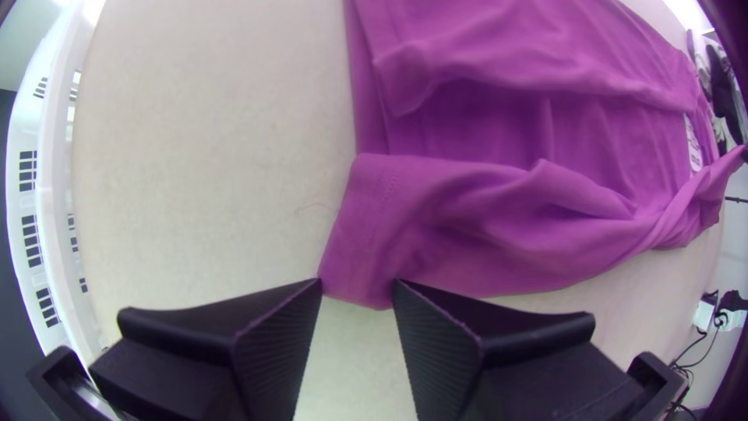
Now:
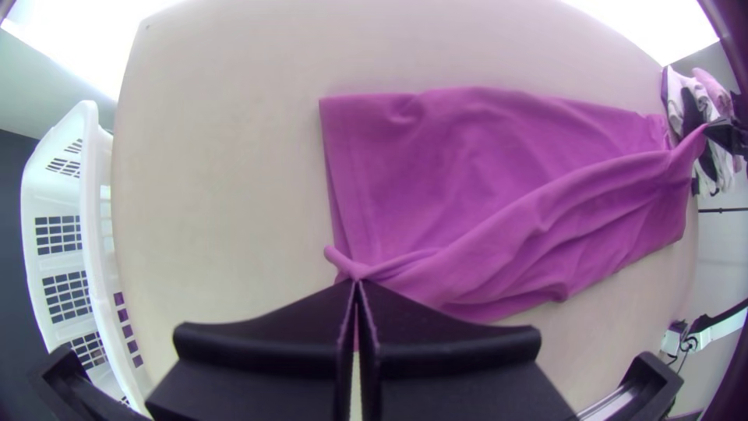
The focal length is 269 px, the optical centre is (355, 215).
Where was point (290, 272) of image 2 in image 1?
[274, 95]
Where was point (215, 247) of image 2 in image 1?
[177, 81]
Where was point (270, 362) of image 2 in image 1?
on the gripper
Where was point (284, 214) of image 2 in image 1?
[275, 24]
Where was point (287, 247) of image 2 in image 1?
[275, 61]
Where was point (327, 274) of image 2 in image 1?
[332, 93]
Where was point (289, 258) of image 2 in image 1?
[275, 75]
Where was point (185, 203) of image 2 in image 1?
[155, 42]
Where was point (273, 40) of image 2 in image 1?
out of view
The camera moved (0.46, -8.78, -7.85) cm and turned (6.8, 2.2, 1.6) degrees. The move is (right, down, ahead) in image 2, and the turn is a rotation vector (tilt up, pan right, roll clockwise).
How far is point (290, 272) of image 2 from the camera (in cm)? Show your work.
Match in image 1: (274, 95)
Lens distortion: too large to triangulate
Depth by eye ≈ 20.2 cm
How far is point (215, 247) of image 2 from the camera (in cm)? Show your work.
Match in image 1: (177, 81)
Lens distortion: too large to triangulate
Depth by eye ≈ 20.1 cm
